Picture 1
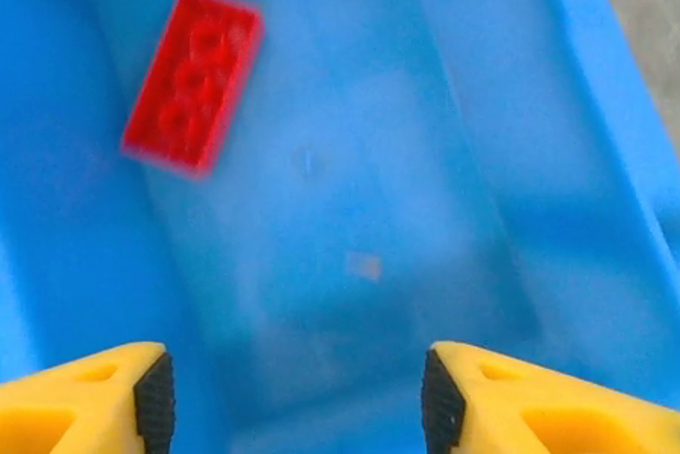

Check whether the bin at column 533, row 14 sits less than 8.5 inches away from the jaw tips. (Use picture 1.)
yep

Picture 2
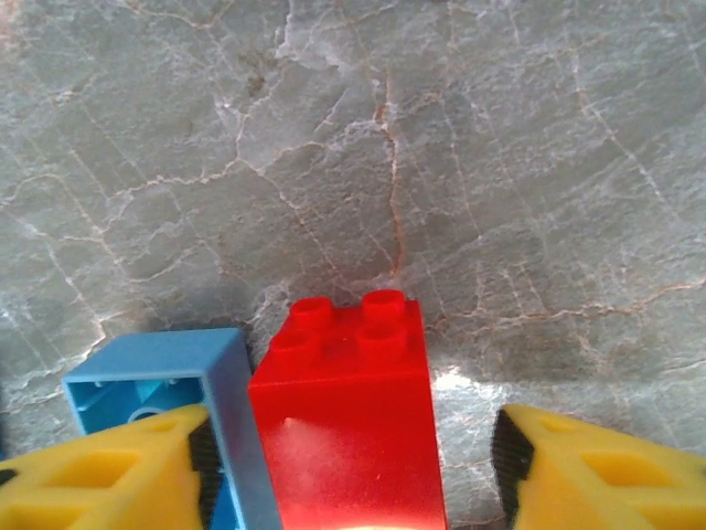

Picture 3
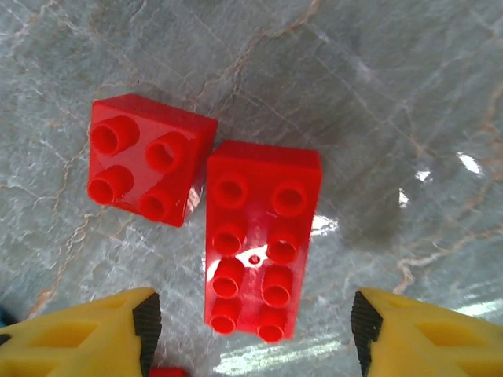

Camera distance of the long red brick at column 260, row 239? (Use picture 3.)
3.6 inches

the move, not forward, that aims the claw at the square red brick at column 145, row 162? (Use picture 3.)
left: 1.3 inches and up: 1.6 inches

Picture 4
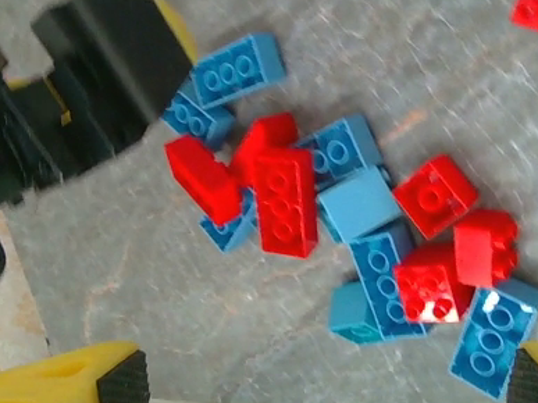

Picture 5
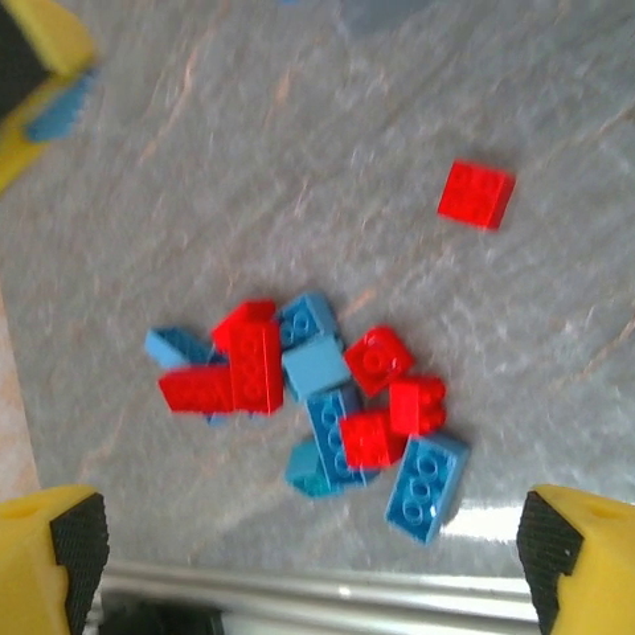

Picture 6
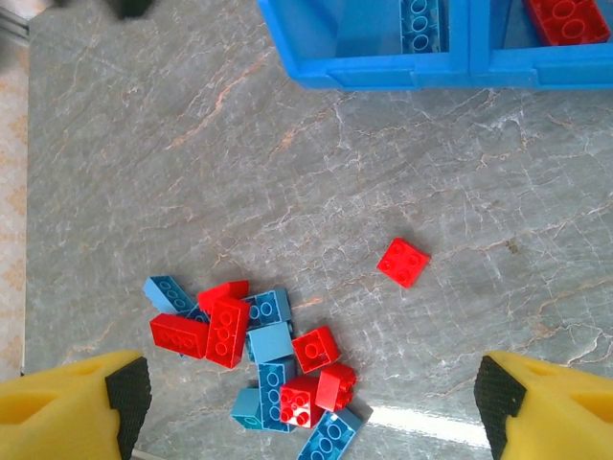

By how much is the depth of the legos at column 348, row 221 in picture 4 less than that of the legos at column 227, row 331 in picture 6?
2.4 inches

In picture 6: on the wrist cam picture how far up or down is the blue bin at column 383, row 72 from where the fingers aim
up: 2.1 inches

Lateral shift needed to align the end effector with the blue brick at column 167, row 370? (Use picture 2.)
left: 1.5 inches

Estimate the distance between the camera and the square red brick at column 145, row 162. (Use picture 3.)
3.5 inches

